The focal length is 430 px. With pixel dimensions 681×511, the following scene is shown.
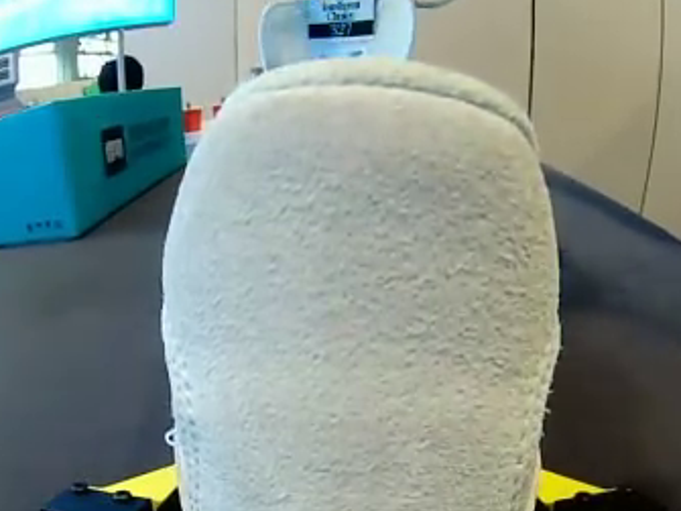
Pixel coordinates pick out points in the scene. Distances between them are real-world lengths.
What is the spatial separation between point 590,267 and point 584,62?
2162mm

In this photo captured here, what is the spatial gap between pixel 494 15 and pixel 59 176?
7.126 ft

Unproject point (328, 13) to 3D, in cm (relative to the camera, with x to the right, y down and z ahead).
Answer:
(-0.7, -11.6, 18.2)

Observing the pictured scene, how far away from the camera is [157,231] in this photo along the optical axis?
1.258 feet

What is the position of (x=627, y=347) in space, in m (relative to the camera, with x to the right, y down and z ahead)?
(0.160, 0.047, 0.198)

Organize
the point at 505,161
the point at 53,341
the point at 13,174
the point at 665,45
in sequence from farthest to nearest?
1. the point at 665,45
2. the point at 13,174
3. the point at 53,341
4. the point at 505,161

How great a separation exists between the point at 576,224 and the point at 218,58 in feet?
7.80

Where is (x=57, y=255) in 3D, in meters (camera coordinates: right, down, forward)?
(-0.264, -0.007, 0.340)

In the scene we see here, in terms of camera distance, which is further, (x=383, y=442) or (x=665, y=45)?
(x=665, y=45)

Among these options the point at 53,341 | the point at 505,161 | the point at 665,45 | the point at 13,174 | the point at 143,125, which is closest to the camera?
the point at 505,161

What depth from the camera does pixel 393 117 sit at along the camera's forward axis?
5.0 cm

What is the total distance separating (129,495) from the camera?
6.6 cm

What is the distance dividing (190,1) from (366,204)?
274.7 centimetres

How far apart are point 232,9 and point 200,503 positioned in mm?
2613

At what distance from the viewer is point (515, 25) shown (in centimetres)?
185.8

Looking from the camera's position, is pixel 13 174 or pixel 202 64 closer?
pixel 13 174

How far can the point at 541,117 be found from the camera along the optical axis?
2.02m

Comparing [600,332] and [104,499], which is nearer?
[104,499]

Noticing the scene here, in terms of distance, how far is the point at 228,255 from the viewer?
0.05 m

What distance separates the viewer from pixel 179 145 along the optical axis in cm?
66.8

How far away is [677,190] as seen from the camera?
1.98 meters

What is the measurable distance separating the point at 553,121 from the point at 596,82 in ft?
1.14

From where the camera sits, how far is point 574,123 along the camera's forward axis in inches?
78.35
